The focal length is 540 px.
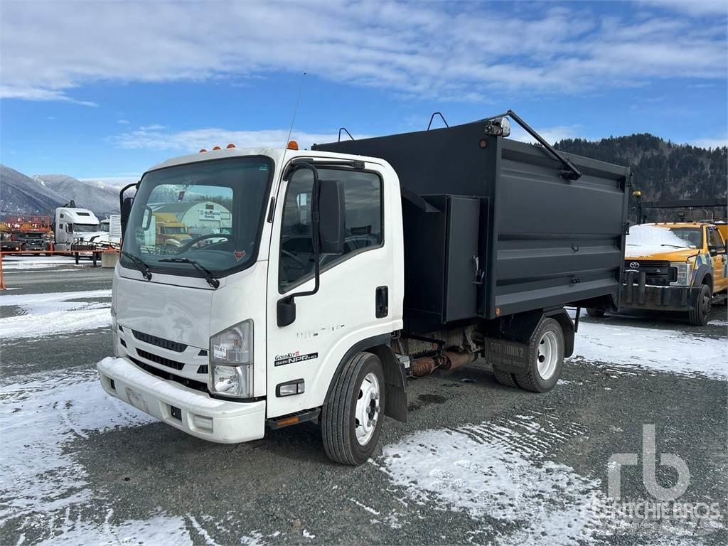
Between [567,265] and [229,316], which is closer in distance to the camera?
[229,316]

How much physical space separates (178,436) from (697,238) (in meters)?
11.3

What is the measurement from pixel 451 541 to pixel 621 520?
45.4 inches

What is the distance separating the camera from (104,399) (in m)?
5.51

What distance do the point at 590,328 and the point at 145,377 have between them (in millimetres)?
8758

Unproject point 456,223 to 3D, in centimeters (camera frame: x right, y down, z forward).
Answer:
(78, -42, 452)

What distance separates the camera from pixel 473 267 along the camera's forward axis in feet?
15.8

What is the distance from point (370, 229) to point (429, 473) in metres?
1.87

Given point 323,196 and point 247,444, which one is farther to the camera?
point 247,444

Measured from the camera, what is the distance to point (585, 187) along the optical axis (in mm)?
6262

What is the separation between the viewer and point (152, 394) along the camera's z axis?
3.55 meters

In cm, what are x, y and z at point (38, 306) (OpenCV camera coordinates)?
(-740, 75, 1215)

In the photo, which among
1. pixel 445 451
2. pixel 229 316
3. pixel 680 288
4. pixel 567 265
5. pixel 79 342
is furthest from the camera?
pixel 680 288

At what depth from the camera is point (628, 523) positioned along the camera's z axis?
11.0 ft

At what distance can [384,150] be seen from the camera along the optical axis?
562cm

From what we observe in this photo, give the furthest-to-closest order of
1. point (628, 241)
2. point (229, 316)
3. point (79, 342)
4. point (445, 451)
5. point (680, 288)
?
point (628, 241)
point (680, 288)
point (79, 342)
point (445, 451)
point (229, 316)

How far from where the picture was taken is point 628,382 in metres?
6.60

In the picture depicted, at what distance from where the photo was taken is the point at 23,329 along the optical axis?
9.36 metres

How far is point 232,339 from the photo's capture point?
3312 mm

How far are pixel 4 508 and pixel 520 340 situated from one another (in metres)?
4.67

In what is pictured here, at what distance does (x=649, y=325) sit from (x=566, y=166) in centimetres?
645

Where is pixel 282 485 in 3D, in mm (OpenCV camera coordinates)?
(-571, 1488, 3754)

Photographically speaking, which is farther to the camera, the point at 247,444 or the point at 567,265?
the point at 567,265
